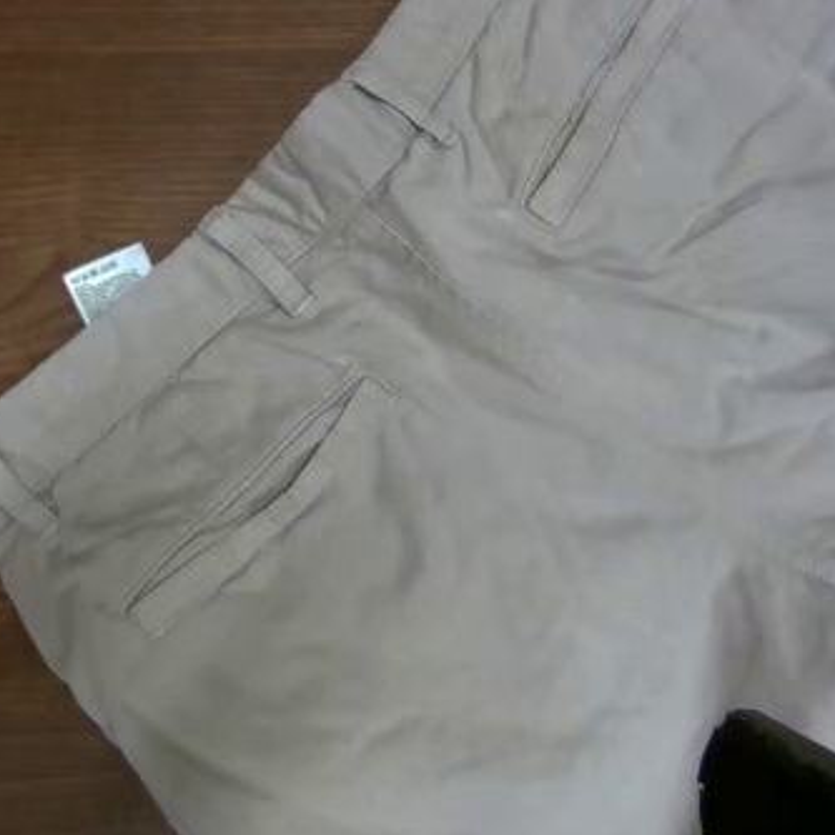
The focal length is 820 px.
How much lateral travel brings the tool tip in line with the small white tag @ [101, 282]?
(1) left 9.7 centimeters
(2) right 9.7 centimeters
1

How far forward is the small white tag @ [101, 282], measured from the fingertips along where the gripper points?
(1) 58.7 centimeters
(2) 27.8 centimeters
2

